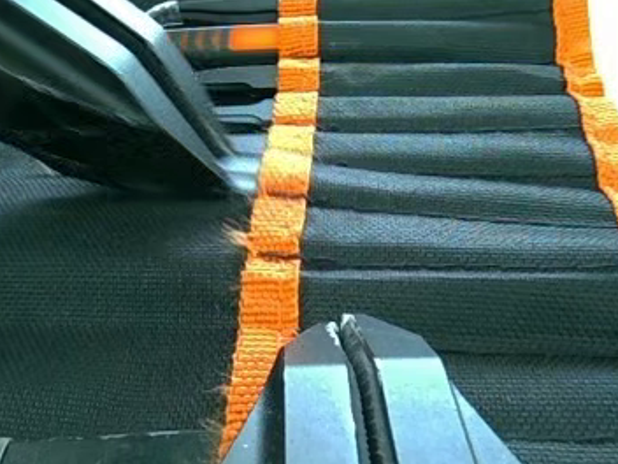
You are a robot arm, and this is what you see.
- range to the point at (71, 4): 132 millimetres
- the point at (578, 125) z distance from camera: 156 millimetres
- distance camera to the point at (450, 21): 187 millimetres
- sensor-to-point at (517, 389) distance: 110 millimetres
